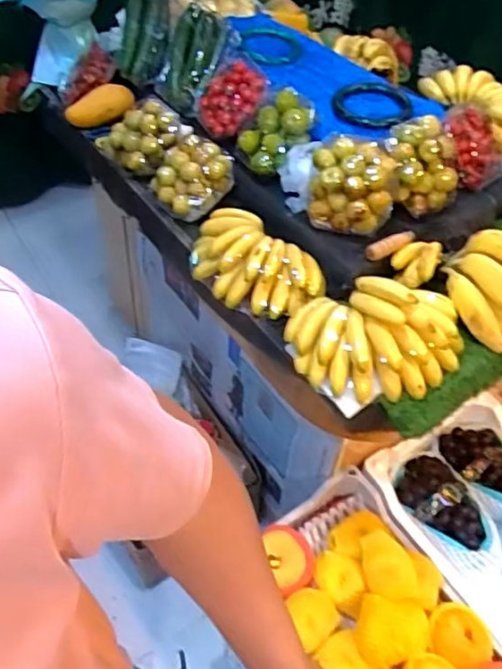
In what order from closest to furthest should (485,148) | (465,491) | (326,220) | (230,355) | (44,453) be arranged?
(44,453)
(326,220)
(485,148)
(465,491)
(230,355)

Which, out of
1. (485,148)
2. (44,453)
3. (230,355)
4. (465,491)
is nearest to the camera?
(44,453)

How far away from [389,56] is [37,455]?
1403 millimetres

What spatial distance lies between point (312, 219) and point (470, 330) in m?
0.312

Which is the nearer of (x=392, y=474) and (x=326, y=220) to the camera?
(x=326, y=220)

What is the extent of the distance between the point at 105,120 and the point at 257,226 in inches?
20.72

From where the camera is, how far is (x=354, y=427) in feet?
3.018

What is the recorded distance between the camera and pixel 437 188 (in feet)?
3.385

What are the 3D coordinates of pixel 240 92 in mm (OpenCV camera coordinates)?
(-20, -468, 1141)

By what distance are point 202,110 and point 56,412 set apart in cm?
109.1

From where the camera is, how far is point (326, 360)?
2.896ft

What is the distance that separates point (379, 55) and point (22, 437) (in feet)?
4.526

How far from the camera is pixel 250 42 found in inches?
51.59

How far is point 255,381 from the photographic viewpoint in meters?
1.394

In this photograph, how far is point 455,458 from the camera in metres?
1.307

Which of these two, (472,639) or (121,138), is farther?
(121,138)

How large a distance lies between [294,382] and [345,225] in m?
0.276

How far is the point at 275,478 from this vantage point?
1.506 meters

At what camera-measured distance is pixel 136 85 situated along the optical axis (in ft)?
4.452

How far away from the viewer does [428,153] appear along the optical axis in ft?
3.296

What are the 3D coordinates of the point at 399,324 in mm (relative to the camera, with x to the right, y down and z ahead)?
(208, -15, 852)

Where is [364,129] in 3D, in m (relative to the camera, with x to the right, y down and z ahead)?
(0.204, -0.367, 1.067)

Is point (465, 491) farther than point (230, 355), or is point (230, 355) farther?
point (230, 355)
